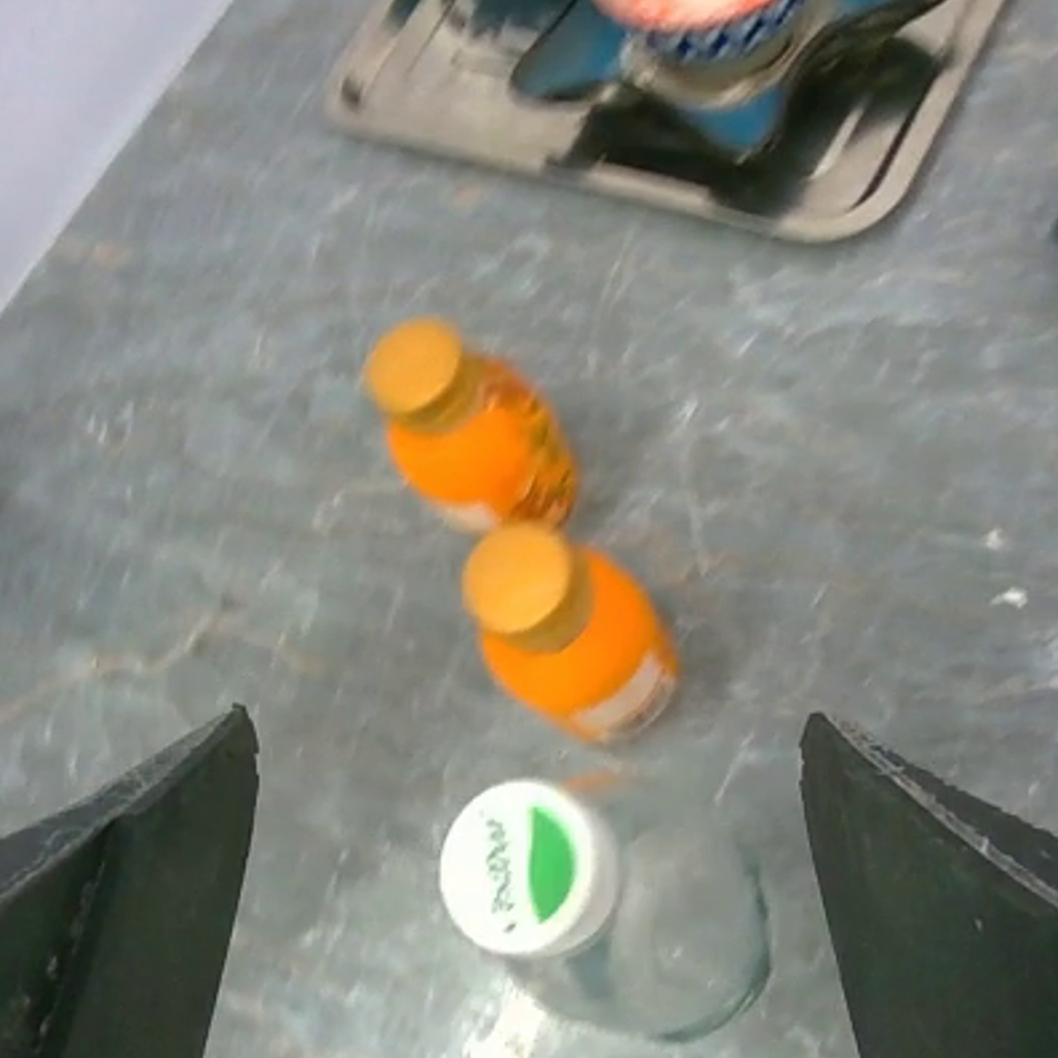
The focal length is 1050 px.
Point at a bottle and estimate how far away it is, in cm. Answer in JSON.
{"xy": [479, 447], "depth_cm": 40.6}
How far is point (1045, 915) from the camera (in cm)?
8.0
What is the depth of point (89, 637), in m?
0.542
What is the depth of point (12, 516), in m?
0.590
